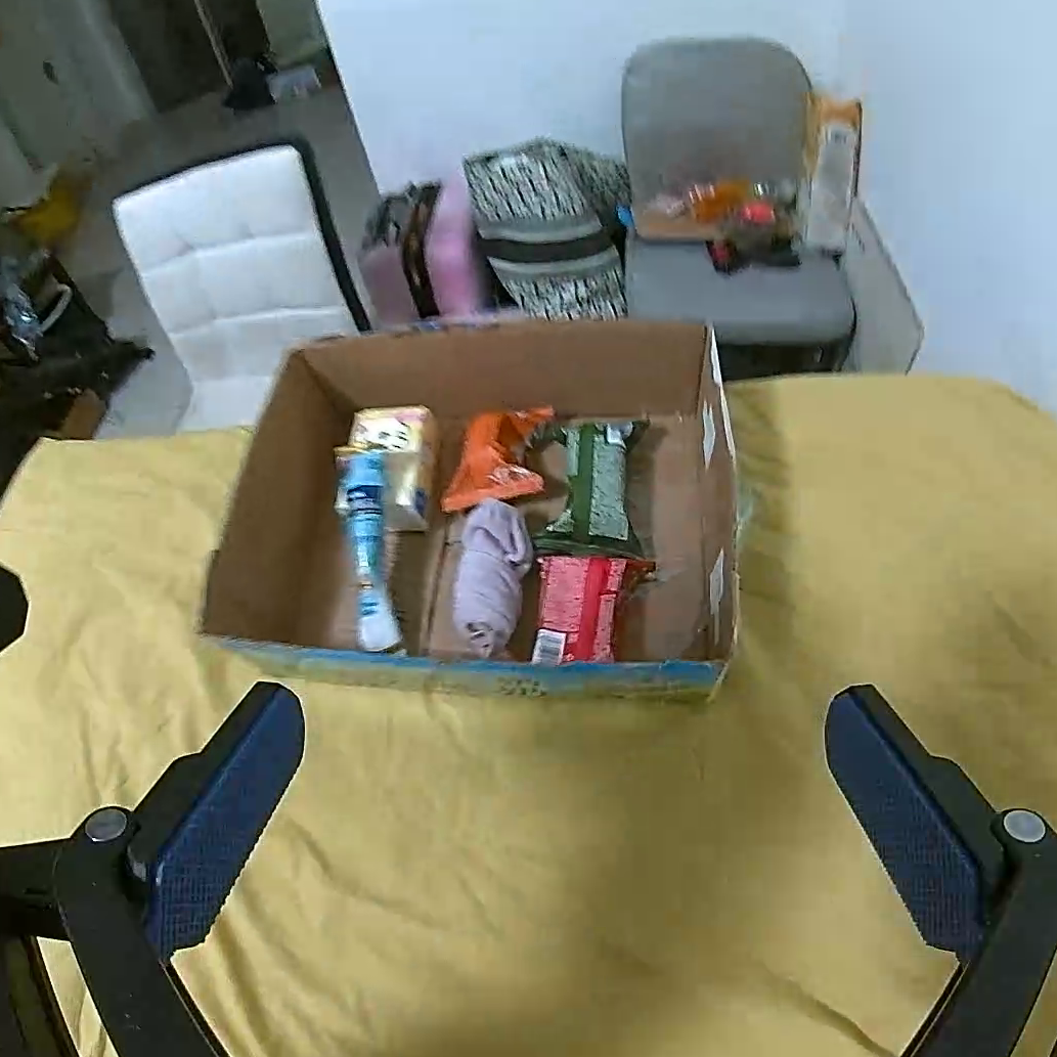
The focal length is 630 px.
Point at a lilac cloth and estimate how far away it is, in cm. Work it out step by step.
Position in the image: (495, 559)
Edge pixels: (457, 573), (521, 585)
Size in pixels = sqrt((521 - 457)^2 + (585 - 573)^2) = 65 px
Physical size ≈ 4.6 cm
Depth = focal length * physical size / size in pixels = 630 * 4.6 / 65 = 44.6 cm
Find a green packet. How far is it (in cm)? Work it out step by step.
Position in the image: (592, 527)
Edge pixels: (588, 555), (591, 423)
Size in pixels = sqrt((591 - 588)^2 + (555 - 423)^2) = 132 px
Physical size ≈ 9.8 cm
Depth = focal length * physical size / size in pixels = 630 * 9.8 / 132 = 46.8 cm
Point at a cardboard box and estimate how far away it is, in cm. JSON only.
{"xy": [279, 597], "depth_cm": 45.6}
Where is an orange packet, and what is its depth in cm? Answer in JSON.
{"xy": [495, 439], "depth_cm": 47.8}
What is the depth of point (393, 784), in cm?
40.7
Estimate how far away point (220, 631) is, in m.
0.379
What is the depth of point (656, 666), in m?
0.324
